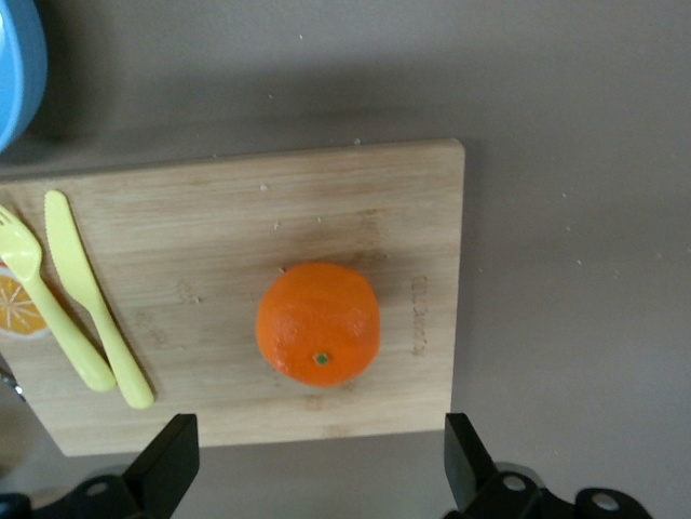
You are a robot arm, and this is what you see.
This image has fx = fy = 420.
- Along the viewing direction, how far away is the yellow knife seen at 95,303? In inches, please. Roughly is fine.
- 11 inches
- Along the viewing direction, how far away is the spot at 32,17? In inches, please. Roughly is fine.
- 7 inches
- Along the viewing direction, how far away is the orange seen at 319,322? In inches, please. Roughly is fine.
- 9 inches
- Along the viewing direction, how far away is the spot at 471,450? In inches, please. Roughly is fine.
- 5 inches
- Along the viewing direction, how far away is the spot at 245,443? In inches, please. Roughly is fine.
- 14 inches
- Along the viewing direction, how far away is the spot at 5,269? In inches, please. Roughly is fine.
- 10 inches
